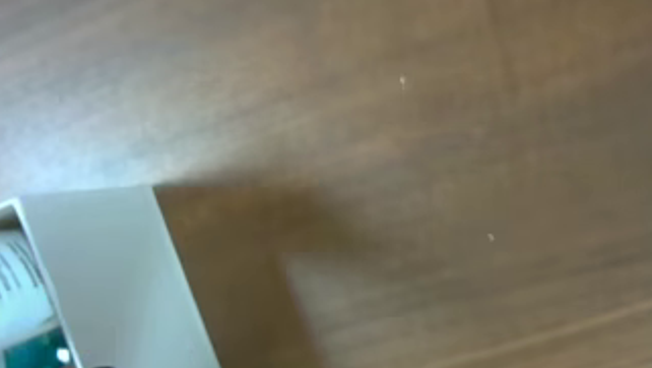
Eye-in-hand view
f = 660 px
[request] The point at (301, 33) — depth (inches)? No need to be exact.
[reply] It's roughly 15 inches from the lens.
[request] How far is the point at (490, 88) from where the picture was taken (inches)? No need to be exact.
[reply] 14 inches from the camera.
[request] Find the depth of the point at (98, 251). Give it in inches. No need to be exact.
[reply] The point at (98, 251) sits about 14 inches away.
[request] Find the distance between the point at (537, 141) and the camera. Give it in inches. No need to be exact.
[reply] Close to 13 inches.
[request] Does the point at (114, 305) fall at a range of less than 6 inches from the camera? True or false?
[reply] False.
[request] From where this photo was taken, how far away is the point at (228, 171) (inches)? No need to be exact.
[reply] About 16 inches from the camera.
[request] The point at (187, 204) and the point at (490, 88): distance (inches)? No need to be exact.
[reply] Roughly 8 inches in a straight line.
